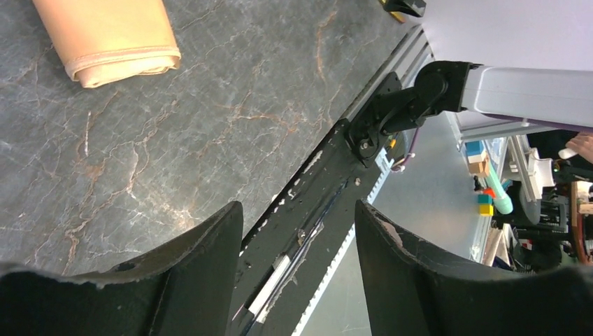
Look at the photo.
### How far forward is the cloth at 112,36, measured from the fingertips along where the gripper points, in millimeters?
Approx. 129 mm

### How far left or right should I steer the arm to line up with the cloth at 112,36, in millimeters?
132 mm to the left

